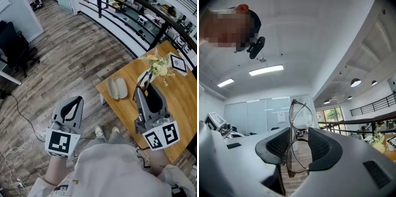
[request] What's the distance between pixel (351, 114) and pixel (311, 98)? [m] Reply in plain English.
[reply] The actual distance between pixel (351, 114) and pixel (311, 98) is close to 7.00 meters.
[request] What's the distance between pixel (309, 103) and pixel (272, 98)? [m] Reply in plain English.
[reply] The actual distance between pixel (309, 103) and pixel (272, 98) is close to 1.77 meters.
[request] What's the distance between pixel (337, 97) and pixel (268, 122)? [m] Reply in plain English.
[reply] The actual distance between pixel (337, 97) and pixel (268, 122) is close to 5.45 meters.
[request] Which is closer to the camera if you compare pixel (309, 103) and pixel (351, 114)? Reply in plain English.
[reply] When pixel (309, 103) and pixel (351, 114) are compared by distance to the camera, the closer is pixel (309, 103).
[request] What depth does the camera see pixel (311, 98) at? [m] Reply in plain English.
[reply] The estimated depth of pixel (311, 98) from the camera is 2.72 meters.
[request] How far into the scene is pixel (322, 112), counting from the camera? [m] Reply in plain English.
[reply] The scene depth at pixel (322, 112) is 6.06 meters.
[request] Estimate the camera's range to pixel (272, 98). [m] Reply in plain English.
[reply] The distance between the camera and pixel (272, 98) comes out to 2.66 meters.
